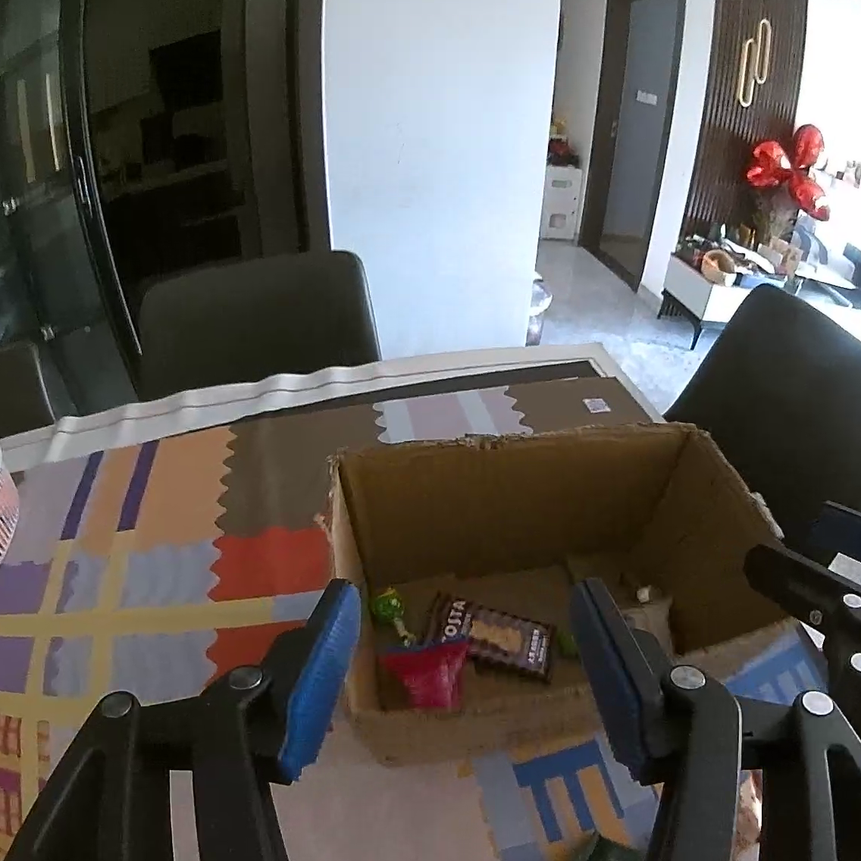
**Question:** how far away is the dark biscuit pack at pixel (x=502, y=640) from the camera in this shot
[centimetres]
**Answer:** approximately 30.6 centimetres

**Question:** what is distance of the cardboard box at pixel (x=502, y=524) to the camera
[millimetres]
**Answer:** approximately 312 millimetres

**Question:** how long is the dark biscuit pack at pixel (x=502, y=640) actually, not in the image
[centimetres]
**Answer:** approximately 8.9 centimetres

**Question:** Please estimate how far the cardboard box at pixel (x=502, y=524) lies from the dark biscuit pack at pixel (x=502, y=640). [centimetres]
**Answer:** approximately 8.1 centimetres

